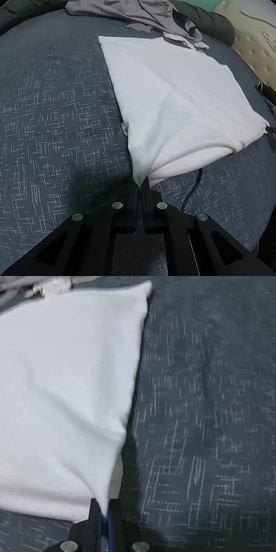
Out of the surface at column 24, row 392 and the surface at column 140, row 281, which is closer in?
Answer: The surface at column 24, row 392
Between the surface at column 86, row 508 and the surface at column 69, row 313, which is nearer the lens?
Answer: The surface at column 86, row 508
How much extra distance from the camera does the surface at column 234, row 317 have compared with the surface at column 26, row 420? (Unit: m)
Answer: About 0.059 metres
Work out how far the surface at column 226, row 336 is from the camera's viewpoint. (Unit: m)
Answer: About 0.209 metres
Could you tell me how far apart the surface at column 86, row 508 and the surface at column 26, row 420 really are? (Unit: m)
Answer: About 0.098 metres
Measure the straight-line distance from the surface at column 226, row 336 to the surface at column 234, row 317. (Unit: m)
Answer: About 0.050 metres
